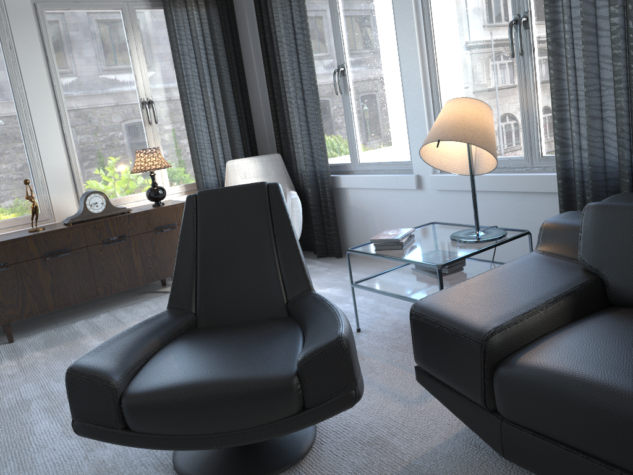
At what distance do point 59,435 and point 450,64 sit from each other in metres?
2.57

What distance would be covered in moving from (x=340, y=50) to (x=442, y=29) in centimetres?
89

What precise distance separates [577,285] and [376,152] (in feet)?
7.05

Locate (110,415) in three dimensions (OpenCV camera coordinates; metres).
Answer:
(-0.57, 0.56, 1.52)

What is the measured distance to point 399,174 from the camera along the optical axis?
11.4 ft

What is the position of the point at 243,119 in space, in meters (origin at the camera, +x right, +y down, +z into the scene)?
(-0.59, -0.78, 4.42)

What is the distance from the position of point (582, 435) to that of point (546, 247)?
853mm

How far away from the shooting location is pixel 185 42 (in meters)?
4.05

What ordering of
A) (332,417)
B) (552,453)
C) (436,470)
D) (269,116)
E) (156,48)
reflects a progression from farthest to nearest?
(269,116) → (156,48) → (332,417) → (436,470) → (552,453)

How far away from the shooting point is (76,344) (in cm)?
305

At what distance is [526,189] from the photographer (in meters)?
2.70

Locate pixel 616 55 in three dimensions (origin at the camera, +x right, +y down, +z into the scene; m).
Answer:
(1.18, -0.63, 2.16)

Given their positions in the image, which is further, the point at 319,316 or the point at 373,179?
the point at 373,179

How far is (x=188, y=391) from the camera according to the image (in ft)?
4.89

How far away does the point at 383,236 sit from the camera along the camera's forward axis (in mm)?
2498

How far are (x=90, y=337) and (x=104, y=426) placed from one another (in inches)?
69.2

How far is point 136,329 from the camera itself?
1.83 meters

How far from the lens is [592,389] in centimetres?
121

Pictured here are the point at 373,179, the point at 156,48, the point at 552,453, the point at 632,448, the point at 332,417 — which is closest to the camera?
the point at 632,448

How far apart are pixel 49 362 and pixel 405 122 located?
7.95 ft

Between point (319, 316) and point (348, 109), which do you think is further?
point (348, 109)

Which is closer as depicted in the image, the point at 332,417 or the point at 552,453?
the point at 552,453

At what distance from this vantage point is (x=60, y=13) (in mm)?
3723
